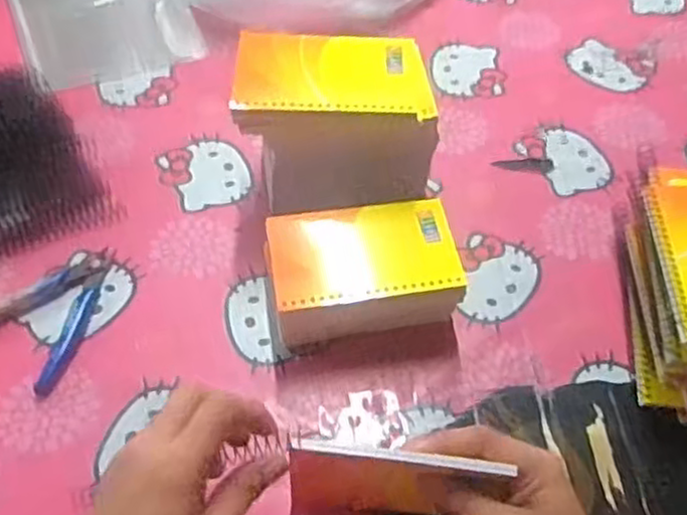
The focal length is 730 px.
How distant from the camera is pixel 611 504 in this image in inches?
19.20

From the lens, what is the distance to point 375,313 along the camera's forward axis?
0.52 meters

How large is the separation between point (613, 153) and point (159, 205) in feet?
1.36

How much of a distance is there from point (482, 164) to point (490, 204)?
0.157 ft

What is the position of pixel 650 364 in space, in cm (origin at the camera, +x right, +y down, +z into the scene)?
(22.5, 7.9, 52.9)

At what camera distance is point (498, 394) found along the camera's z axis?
533mm

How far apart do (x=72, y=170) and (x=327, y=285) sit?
278 mm

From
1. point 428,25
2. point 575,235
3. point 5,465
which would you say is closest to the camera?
point 5,465

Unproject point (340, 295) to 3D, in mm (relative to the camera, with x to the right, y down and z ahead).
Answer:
(-2, 26, 508)

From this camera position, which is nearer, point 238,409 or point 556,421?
point 238,409

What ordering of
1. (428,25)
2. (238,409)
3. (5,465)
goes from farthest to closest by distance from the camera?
(428,25) → (5,465) → (238,409)

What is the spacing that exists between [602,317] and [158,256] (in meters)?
0.36

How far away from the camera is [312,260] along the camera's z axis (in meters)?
0.52

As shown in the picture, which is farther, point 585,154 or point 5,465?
point 585,154

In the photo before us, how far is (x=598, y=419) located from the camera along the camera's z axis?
0.52 m

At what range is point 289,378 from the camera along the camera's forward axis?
1.760ft

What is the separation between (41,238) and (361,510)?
0.34 meters

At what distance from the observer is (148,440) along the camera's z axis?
38.4 centimetres

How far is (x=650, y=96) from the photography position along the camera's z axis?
2.377 ft

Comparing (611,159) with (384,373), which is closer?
(384,373)

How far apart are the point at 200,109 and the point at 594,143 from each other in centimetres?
37.4

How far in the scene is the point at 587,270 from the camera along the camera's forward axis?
0.59 m

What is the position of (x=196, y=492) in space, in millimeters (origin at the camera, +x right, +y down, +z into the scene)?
(-75, 120, 374)
